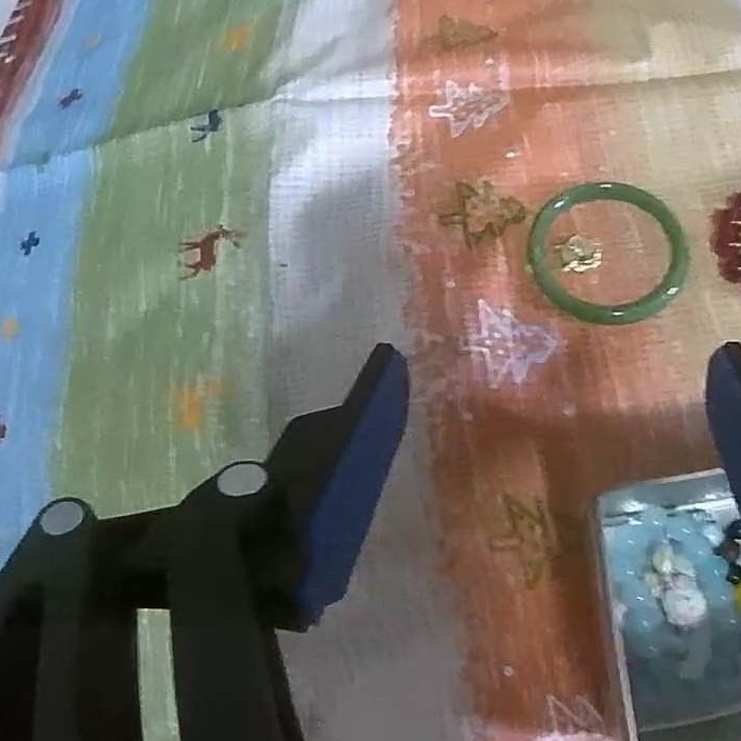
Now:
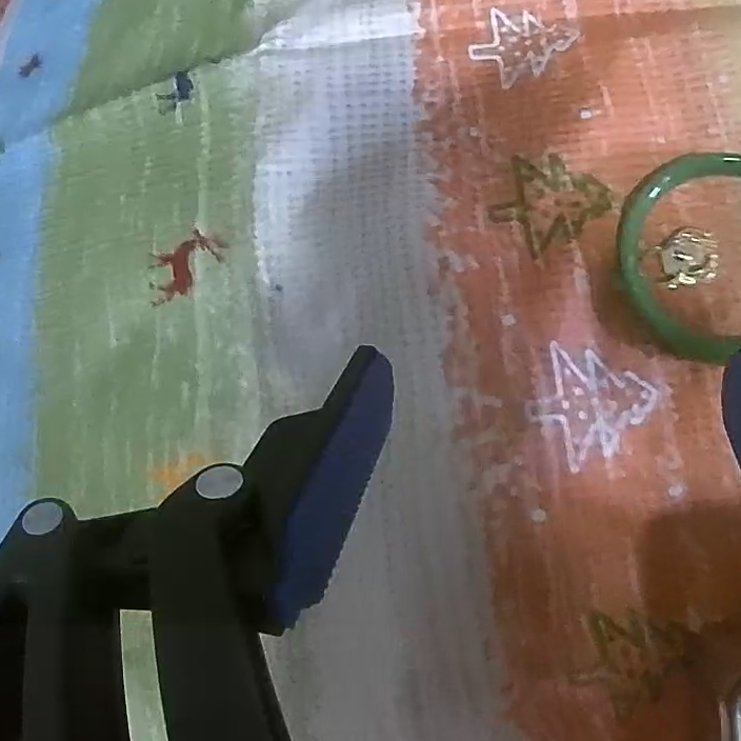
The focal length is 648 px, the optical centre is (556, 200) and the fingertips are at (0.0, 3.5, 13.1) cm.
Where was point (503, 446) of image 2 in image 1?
[443, 367]
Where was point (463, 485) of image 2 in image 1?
[413, 393]
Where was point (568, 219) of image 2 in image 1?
[494, 225]
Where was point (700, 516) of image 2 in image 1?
[586, 430]
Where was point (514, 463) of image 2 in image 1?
[450, 378]
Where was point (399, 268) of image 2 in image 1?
[374, 253]
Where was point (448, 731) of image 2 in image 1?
[393, 581]
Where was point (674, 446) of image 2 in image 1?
[566, 379]
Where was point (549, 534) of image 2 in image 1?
[475, 430]
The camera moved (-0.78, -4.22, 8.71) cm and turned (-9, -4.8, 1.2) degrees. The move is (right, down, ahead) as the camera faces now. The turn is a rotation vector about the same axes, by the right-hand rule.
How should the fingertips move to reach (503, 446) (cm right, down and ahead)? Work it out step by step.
Same point in image 1: (443, 367)
Lens distortion: small
Without the rotation = (443, 367) rotated by (9, 4.8, -1.2) degrees = (503, 262)
Parallax in y = 262 − 446 = -184 px
Pixels from centre = 262 − 200 = 62 px
Depth = (focal length × move down − pixels from centre × move ahead) ÷ parallax = (648 × (-4.22) − 62 × 8.71) ÷ (-184) = (-2734.56 − 540.02) ÷ (-184) = -3274.58 ÷ (-184) = 17.8 cm
Right of the camera ≈ -1.5 cm
Down from the camera ≈ 7.2 cm
From the fingertips = (right, down, depth) − fingertips = (-1.5, 7.2, 17.8) − (0.0, 3.5, 13.1) = (-1.5, 3.7, 4.7) cm
Would the fingertips close on that exact spot? no
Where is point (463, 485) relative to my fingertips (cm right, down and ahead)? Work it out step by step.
Same point in image 1: (413, 393)
Lens distortion: noticeable, but triangulation still works here
Without the rotation = (413, 393) rotated by (9, 4.8, -1.2) degrees = (476, 287)
Parallax in y = 287 − 485 = -198 px
Pixels from centre = 287 − 200 = 87 px
Depth = (focal length × move down − pixels from centre × move ahead) ÷ parallax = (648 × (-4.22) − 87 × 8.71) ÷ (-198) = (-2734.56 − 757.77) ÷ (-198) = -3492.33 ÷ (-198) = 17.6 cm
Right of the camera ≈ -2.7 cm
Down from the camera ≈ 8.4 cm
From the fingertips = (right, down, depth) − fingertips = (-2.7, 8.4, 17.6) − (0.0, 3.5, 13.1) = (-2.7, 4.9, 4.5) cm
Would the fingertips close on that exact spot? no
